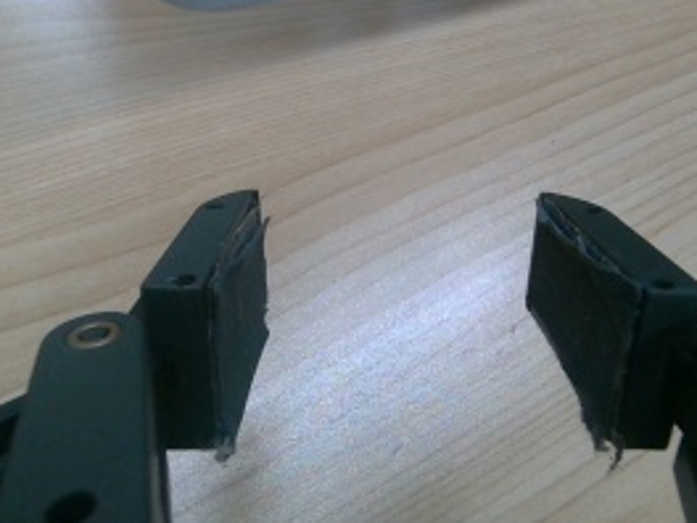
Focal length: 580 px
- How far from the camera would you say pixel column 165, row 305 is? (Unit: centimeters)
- 7.7 cm or so.
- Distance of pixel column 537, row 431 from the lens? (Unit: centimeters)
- 14.8 cm or so.
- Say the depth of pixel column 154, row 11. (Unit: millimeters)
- Close to 221 mm.
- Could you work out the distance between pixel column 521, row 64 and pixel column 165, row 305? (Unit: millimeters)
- Estimated: 205 mm.
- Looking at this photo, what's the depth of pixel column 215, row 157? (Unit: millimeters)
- 184 mm from the camera.
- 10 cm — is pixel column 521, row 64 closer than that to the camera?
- no
